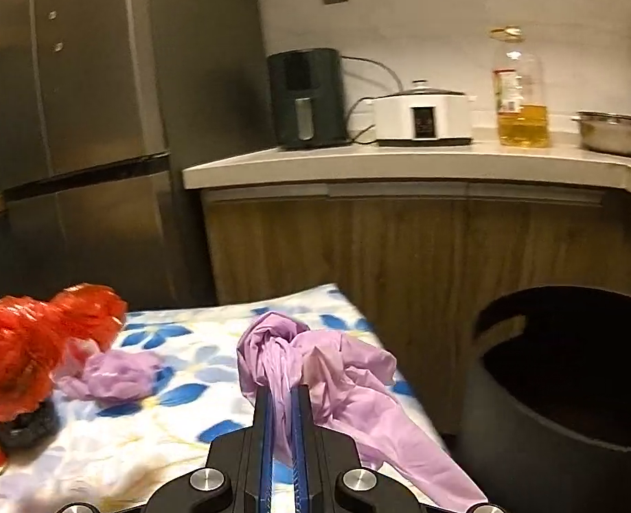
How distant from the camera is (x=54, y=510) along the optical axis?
8.32 inches

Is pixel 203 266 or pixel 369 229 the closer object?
pixel 369 229

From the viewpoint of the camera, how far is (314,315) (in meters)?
0.543

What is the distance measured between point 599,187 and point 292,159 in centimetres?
65.6

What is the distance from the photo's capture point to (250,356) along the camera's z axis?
142 millimetres

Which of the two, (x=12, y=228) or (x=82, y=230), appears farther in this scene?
(x=12, y=228)

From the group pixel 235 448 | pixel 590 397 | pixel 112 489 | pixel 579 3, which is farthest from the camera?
pixel 579 3

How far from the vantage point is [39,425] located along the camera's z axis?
0.268m

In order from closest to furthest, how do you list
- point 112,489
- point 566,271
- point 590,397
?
point 112,489 → point 590,397 → point 566,271

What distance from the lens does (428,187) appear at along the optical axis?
32.62 inches

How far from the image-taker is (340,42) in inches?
51.15

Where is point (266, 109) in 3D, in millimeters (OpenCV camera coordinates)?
(-165, -516, 1394)

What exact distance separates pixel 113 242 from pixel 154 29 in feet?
1.776

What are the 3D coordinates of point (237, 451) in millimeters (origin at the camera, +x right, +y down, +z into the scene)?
(-17, 43, 85)

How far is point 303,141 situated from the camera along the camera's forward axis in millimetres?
1154

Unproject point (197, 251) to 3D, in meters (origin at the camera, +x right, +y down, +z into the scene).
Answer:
(-0.297, -0.015, 1.027)

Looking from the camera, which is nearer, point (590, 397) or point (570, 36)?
point (590, 397)

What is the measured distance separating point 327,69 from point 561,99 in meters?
0.765

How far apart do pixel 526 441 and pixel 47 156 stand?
1207mm

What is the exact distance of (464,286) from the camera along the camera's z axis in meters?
0.865

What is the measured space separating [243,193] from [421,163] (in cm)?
41.3

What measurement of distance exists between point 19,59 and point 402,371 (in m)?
1.369

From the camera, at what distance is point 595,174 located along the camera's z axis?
678mm
